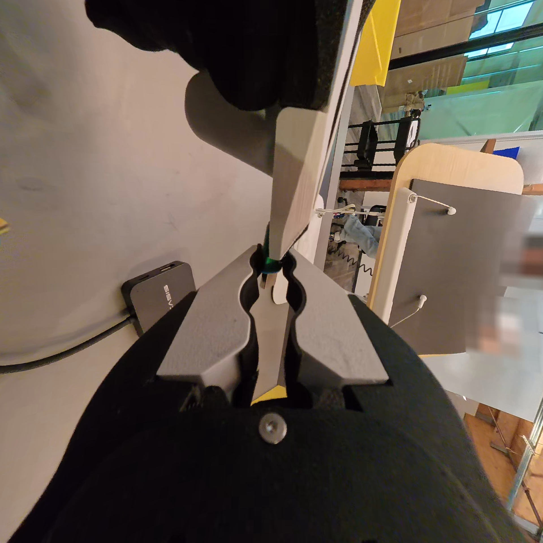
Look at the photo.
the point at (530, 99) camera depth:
3.138 m
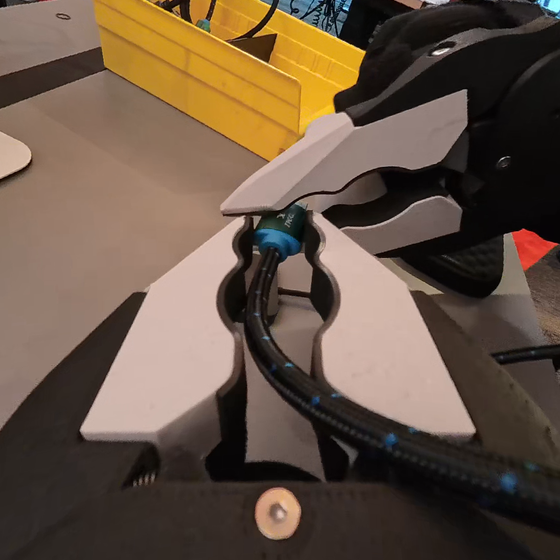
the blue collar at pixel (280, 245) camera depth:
0.137 m
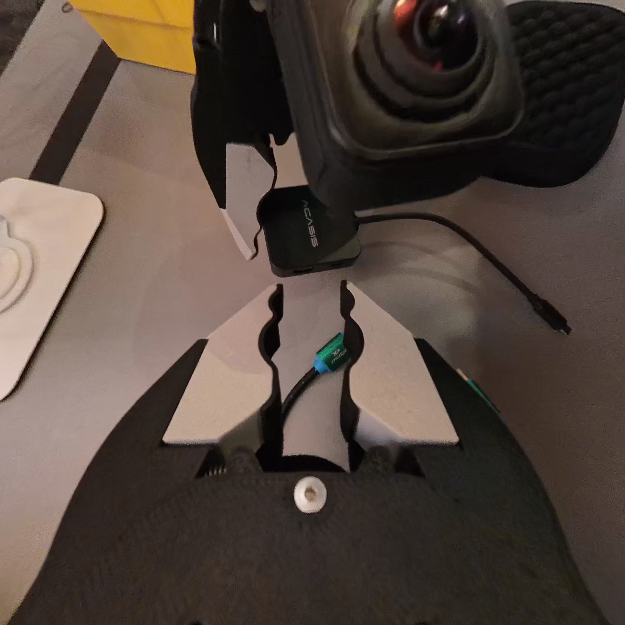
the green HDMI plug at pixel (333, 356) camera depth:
0.194 m
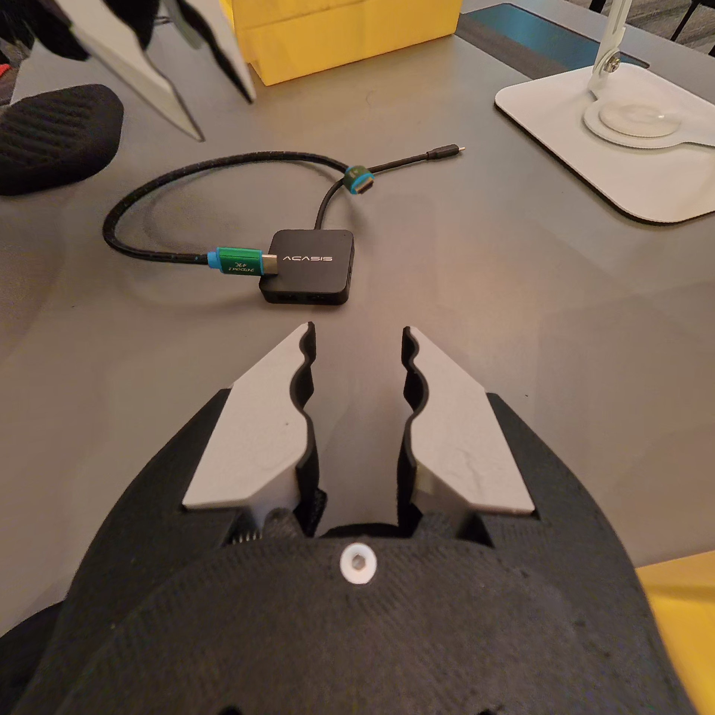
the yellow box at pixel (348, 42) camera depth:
0.359 m
